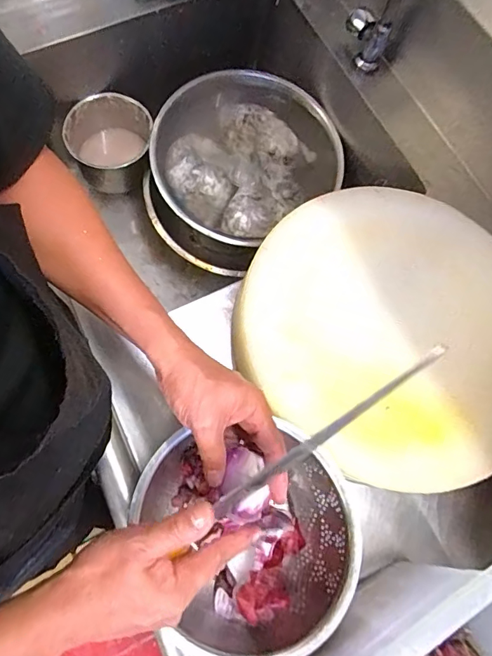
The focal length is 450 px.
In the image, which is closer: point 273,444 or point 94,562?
point 94,562

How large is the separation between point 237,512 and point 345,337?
251 mm

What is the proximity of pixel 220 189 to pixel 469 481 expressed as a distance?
545 millimetres

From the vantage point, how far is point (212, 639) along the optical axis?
1.619 ft

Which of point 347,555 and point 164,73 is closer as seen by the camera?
point 347,555

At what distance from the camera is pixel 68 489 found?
0.390 meters

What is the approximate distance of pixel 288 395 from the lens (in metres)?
0.524

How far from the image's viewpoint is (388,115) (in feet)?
2.478

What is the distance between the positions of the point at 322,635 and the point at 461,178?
61.5 cm

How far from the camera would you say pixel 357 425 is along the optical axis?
532 mm

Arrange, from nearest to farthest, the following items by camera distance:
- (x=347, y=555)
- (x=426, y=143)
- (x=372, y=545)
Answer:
(x=347, y=555) < (x=372, y=545) < (x=426, y=143)

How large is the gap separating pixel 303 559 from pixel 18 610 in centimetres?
32.3

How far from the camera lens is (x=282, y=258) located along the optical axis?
553mm

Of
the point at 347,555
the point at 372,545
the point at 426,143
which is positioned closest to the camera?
the point at 347,555

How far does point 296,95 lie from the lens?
0.823m

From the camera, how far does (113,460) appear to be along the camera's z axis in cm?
53.6

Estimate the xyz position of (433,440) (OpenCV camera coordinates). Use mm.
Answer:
(199, 118, 553)

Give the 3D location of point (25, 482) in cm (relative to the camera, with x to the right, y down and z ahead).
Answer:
(-15.4, 10.5, 30.9)

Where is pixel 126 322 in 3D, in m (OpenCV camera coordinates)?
(-0.107, -0.007, 0.389)

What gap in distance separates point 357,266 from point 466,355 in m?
0.160

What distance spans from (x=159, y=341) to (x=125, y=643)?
600mm

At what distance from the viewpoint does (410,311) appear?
0.591 metres

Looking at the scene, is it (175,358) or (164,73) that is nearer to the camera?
(175,358)
